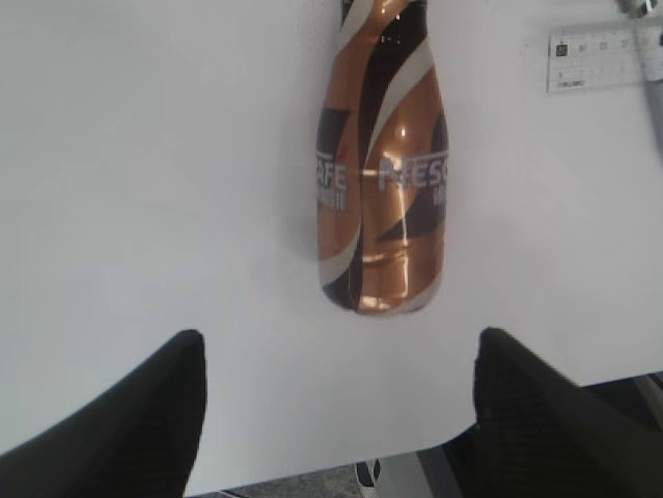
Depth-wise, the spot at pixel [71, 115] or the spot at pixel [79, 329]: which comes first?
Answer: the spot at pixel [71, 115]
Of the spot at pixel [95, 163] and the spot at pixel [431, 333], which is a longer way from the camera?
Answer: the spot at pixel [431, 333]
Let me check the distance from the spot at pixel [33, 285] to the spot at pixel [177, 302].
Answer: 7.0 cm
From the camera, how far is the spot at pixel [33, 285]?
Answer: 25.9 cm
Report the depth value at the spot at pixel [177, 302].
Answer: 26.8 cm
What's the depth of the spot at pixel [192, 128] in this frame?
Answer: 23.8 cm
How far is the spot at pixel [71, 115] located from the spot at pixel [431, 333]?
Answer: 21.3 cm
